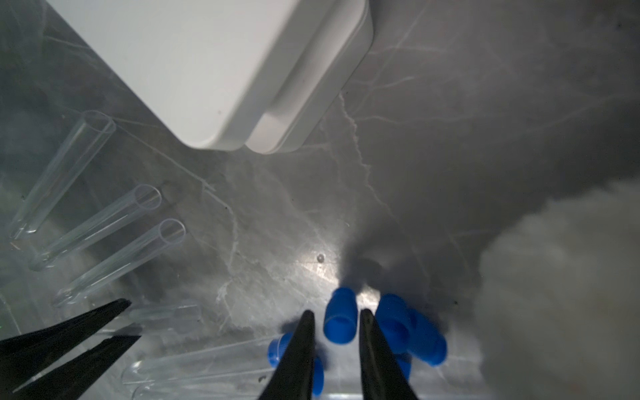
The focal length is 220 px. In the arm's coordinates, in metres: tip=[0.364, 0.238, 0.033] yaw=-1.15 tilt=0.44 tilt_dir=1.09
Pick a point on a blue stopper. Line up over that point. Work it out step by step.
Blue stopper: pixel (341, 314)
Where the gripper would land: (333, 318)
Error right in the picture ≈ 0.003 m
Error up in the picture ≈ 0.003 m
Picture right, in the arm's axes = (cos(yaw), sin(yaw)) = (cos(-1.15), sin(-1.15)) = (0.408, -0.913)
Picture up, in the arm's axes = (-sin(yaw), cos(yaw)) = (0.913, 0.408)
Move = error right × picture right + error up × picture up = 0.003 × (0.408, -0.913) + 0.003 × (0.913, 0.408) = (0.004, -0.002) m
Target = tip + move = (0.364, 0.238) + (0.004, -0.002) = (0.368, 0.236) m
Distance to move = √(0.004² + (-0.002)²) = 0.004 m
Lined up to begin with (within 0.02 m)? 0.004 < 0.02, so yes
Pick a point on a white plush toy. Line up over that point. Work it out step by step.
White plush toy: pixel (558, 300)
Where the gripper would land: (333, 318)
Error right in the picture ≈ 0.086 m
Error up in the picture ≈ 0.014 m
Picture right, in the arm's axes = (cos(yaw), sin(yaw)) = (cos(-1.15), sin(-1.15)) = (0.408, -0.913)
Picture up, in the arm's axes = (-sin(yaw), cos(yaw)) = (0.913, 0.408)
Move = error right × picture right + error up × picture up = 0.086 × (0.408, -0.913) + 0.014 × (0.913, 0.408) = (0.048, -0.073) m
Target = tip + move = (0.364, 0.238) + (0.048, -0.073) = (0.412, 0.165) m
Distance to move = √(0.048² + (-0.073)²) = 0.087 m
Lined up to begin with (within 0.02 m)? 0.087 ≥ 0.02, so no
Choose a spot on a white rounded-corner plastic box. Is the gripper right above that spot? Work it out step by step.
White rounded-corner plastic box: pixel (238, 71)
Where the gripper would land: (333, 318)
Error right in the picture ≈ -0.012 m
Error up in the picture ≈ 0.082 m
Picture right, in the arm's axes = (cos(yaw), sin(yaw)) = (cos(-1.15), sin(-1.15)) = (0.408, -0.913)
Picture up, in the arm's axes = (-sin(yaw), cos(yaw)) = (0.913, 0.408)
Move = error right × picture right + error up × picture up = -0.012 × (0.408, -0.913) + 0.082 × (0.913, 0.408) = (0.070, 0.044) m
Target = tip + move = (0.364, 0.238) + (0.070, 0.044) = (0.434, 0.282) m
Distance to move = √(0.070² + 0.044²) = 0.083 m
Lined up (within 0.02 m)? 0.083 ≥ 0.02, so no
